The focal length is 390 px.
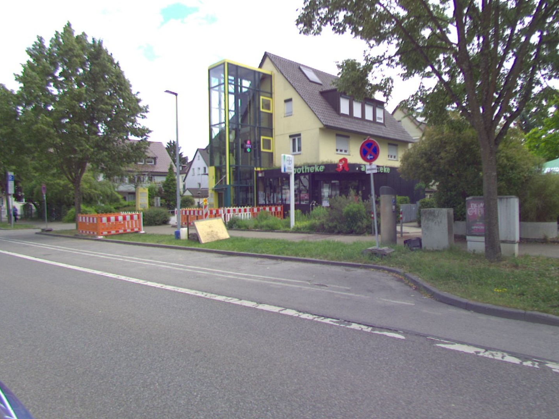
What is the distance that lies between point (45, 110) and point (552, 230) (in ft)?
75.5

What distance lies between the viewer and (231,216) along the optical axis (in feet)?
69.0

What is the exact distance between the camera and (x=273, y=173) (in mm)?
25788

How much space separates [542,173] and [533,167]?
319 millimetres

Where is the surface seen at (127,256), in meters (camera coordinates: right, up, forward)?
(-4.82, -1.43, 12.89)

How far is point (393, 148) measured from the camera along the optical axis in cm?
3133

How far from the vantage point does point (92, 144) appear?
70.4 feet

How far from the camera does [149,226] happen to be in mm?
25970

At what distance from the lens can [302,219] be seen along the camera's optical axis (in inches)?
807

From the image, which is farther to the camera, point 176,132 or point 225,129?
point 225,129

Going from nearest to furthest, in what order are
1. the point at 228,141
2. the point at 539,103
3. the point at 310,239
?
the point at 539,103
the point at 310,239
the point at 228,141

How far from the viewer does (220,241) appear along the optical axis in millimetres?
14624

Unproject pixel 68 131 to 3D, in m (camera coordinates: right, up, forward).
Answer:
(-11.83, 4.28, 22.81)

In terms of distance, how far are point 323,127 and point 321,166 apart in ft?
12.1

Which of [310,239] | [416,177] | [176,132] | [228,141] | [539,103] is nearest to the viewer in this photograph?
[539,103]

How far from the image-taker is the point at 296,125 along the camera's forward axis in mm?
26498

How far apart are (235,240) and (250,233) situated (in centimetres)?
393

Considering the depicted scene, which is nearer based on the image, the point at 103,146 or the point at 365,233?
the point at 365,233

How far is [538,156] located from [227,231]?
441 inches

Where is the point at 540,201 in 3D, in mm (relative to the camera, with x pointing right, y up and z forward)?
(7751, 236, 11000)

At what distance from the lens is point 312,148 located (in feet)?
83.5

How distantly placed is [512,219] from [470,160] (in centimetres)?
370

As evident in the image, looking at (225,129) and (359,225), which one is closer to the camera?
(359,225)
